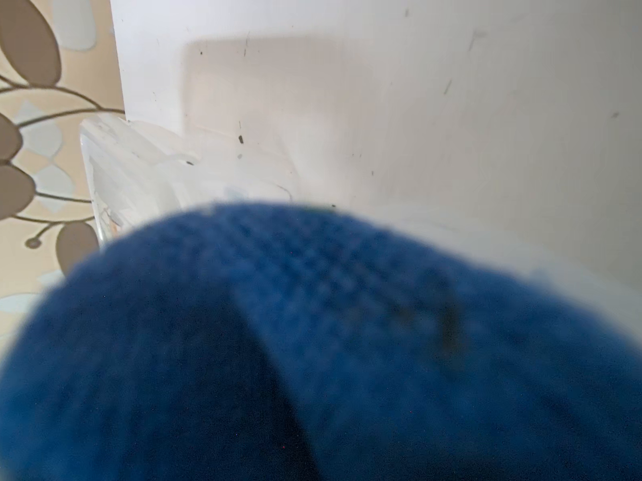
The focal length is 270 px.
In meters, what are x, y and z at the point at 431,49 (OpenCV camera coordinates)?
(0.040, -0.064, 0.099)

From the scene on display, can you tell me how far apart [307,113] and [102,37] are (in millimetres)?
448

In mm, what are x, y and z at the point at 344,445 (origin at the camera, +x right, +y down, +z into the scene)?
(5, 48, 68)

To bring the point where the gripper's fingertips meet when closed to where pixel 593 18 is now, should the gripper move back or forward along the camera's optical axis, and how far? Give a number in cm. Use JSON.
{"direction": "back", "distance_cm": 2.1}

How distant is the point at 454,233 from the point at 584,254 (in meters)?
0.04

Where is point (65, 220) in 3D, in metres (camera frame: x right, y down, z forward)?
(-0.427, -0.031, 0.421)

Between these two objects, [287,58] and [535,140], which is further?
[287,58]

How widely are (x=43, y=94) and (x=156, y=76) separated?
26.3 centimetres

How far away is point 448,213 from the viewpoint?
0.354ft

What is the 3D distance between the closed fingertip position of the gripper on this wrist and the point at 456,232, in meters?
0.08

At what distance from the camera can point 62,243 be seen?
0.43 m

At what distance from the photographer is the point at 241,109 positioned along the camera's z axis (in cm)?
17.3

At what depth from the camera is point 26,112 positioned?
0.35 metres

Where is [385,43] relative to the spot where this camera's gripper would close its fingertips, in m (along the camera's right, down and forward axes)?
(0.031, -0.123, 0.013)

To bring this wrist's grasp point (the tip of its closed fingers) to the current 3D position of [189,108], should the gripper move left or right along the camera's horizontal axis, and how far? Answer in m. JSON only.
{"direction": "left", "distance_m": 0.104}

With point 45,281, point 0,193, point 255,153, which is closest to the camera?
point 255,153

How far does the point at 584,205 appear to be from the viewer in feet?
0.28

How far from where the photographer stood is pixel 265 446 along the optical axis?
0.07 metres

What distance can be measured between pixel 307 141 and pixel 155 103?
0.21 m

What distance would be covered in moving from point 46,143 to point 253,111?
1.388 ft

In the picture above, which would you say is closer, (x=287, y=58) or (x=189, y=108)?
(x=287, y=58)

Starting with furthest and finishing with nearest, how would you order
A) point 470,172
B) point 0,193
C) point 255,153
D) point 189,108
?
point 0,193, point 189,108, point 255,153, point 470,172

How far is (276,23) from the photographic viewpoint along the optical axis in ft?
0.46

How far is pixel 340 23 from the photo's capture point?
118 mm

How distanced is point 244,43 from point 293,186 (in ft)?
0.28

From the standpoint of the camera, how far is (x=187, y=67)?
0.673 ft

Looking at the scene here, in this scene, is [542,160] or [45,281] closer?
[542,160]
